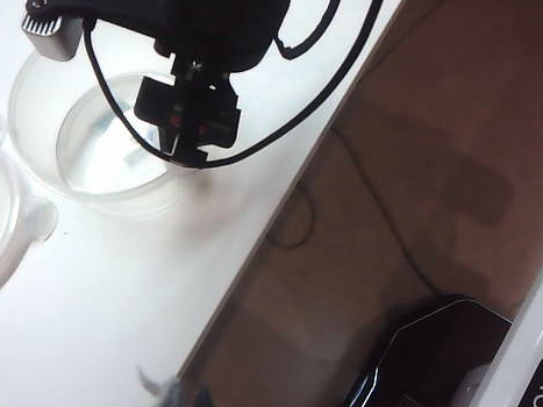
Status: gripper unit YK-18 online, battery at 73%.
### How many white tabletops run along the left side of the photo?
There is one white tabletop on the left side.

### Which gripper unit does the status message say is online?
The gripper unit that is online is YK-18.

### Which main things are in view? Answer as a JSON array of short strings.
["white table", "clear round container", "black gripper", "black cable", "brown floor", "shiny black object"]

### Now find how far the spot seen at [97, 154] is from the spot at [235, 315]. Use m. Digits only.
0.753

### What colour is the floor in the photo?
The floor is brown.

